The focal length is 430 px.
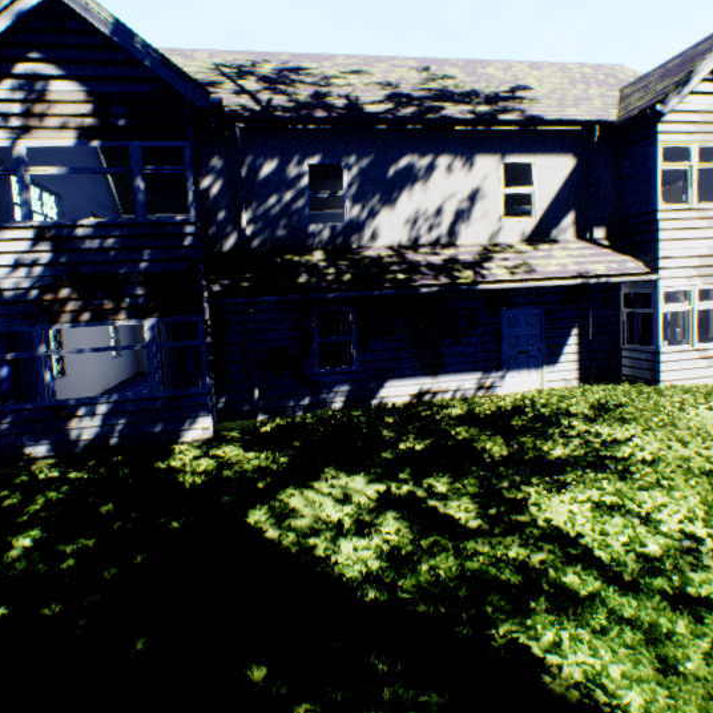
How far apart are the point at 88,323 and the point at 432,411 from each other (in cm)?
755

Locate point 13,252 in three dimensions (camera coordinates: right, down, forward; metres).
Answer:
(-6.55, -2.00, 7.62)

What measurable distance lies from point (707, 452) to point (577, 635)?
5606mm

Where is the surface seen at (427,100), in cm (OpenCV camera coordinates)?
(187, -685, 1106)

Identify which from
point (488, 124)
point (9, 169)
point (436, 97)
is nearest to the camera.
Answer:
point (9, 169)

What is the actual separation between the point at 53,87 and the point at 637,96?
13.9m

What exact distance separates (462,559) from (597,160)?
11109 mm

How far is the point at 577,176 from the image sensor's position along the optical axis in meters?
11.3

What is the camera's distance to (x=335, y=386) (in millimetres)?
10528

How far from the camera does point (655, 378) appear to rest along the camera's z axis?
11.3 metres

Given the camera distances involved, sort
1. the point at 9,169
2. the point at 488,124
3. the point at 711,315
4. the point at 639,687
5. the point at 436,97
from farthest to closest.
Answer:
1. the point at 711,315
2. the point at 436,97
3. the point at 488,124
4. the point at 9,169
5. the point at 639,687

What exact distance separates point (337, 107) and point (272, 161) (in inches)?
86.9

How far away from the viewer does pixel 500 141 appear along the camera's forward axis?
10744 millimetres

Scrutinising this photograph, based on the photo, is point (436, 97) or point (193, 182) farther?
point (436, 97)

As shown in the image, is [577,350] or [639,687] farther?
[577,350]

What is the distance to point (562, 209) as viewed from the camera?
1134 centimetres

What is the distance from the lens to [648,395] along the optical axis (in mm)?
10521

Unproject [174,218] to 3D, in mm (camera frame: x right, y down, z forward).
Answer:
(-3690, -2794, 8233)

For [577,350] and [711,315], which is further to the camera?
[711,315]

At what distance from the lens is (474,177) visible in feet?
35.1

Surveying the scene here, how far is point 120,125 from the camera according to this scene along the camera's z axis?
7.76 m

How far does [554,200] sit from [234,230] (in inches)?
325

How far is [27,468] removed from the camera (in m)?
7.81
